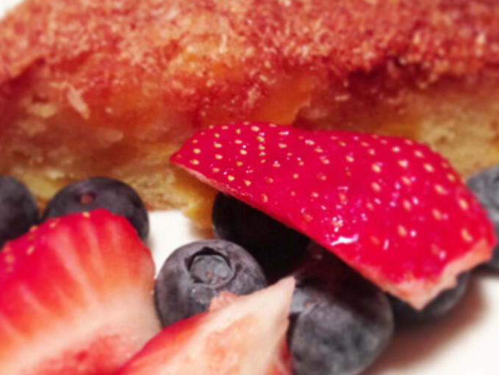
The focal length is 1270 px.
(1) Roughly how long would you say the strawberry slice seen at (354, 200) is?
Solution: Roughly 41 mm at its longest.
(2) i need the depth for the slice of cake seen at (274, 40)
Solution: Close to 181 mm.
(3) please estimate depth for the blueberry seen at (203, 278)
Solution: The blueberry seen at (203, 278) sits about 161 mm away.
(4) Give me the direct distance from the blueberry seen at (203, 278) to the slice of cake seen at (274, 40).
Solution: About 38 mm.
